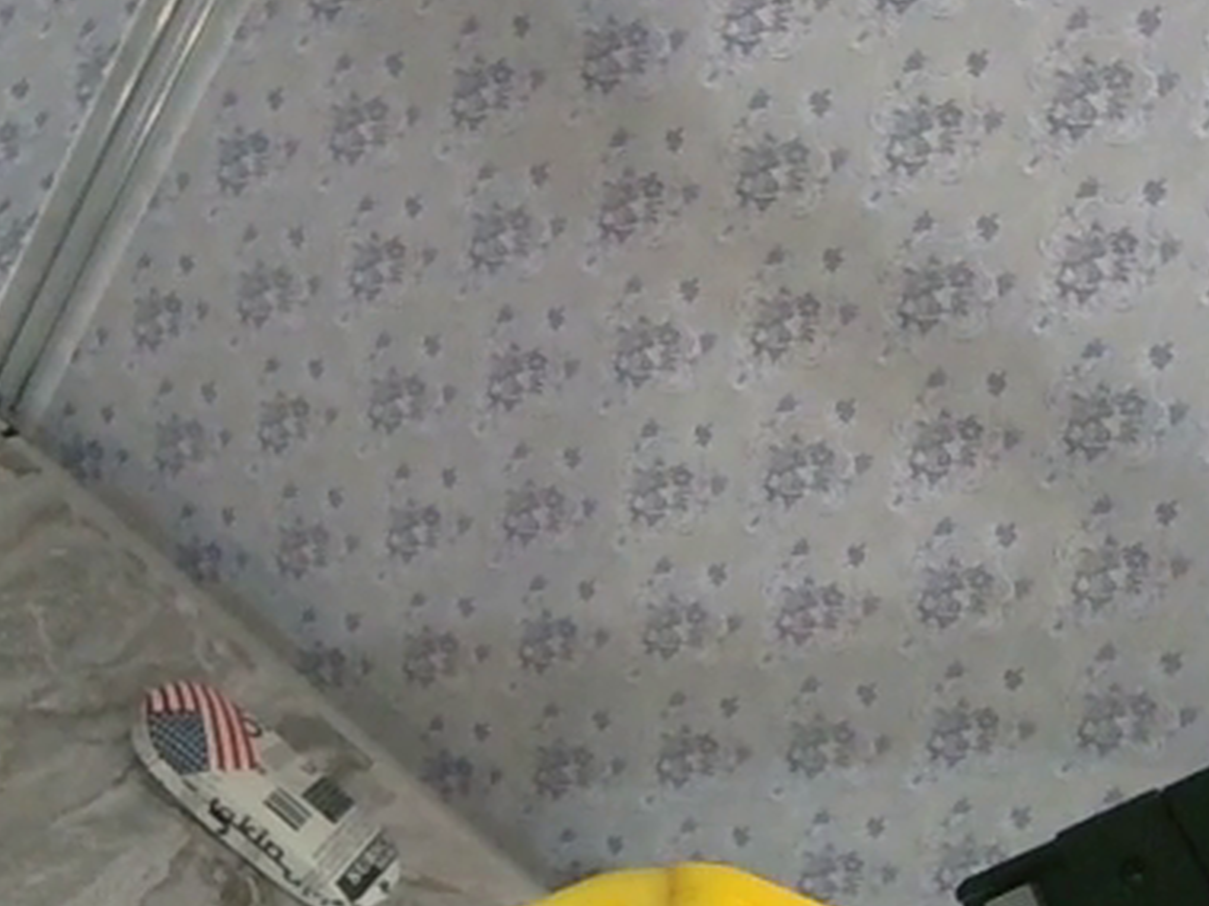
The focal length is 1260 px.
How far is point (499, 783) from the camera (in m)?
0.848
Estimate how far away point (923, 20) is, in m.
0.677
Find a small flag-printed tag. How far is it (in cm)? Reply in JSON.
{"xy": [266, 795], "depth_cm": 64.7}
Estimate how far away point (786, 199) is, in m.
0.718
